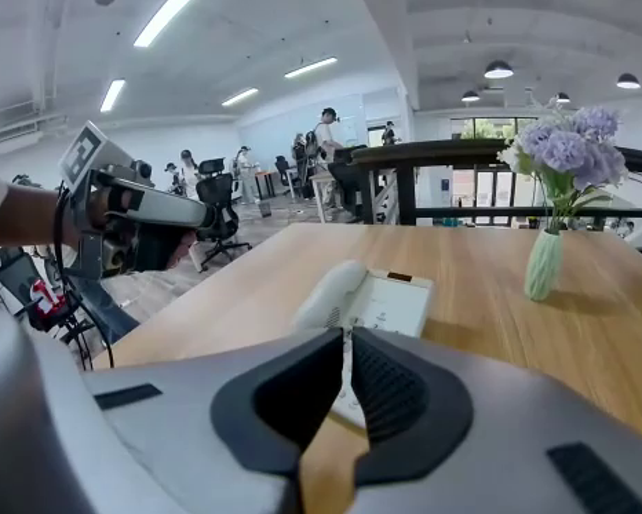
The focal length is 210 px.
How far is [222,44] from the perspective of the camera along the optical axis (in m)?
2.565

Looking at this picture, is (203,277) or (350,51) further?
(350,51)

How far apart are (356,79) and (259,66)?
229.8 cm

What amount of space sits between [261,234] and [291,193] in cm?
240.2

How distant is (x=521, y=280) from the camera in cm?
30.5

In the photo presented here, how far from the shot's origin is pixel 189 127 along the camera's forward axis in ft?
13.996

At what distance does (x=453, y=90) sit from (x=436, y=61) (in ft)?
4.271

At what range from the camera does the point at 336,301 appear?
0.294 metres

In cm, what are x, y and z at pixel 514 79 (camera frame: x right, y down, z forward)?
(494.8, -444.4, 276.3)

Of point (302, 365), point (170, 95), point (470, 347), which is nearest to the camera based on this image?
point (302, 365)

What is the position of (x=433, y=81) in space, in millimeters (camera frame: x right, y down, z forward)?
(3013, -4747, 3951)

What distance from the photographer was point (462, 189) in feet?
15.974

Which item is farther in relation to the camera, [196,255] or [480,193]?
[480,193]

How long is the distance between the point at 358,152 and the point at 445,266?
474 millimetres

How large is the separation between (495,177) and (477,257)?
20.464ft

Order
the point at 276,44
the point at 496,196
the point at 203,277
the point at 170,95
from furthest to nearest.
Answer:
1. the point at 496,196
2. the point at 170,95
3. the point at 276,44
4. the point at 203,277

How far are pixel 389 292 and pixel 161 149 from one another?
5.876 m

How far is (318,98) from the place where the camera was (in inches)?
163.30

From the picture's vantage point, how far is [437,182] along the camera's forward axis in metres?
4.967

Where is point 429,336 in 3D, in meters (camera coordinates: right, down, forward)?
(0.158, 0.125, 0.283)

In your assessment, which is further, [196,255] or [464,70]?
[464,70]

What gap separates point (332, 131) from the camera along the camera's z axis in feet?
9.258

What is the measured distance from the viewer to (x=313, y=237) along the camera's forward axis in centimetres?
70.4
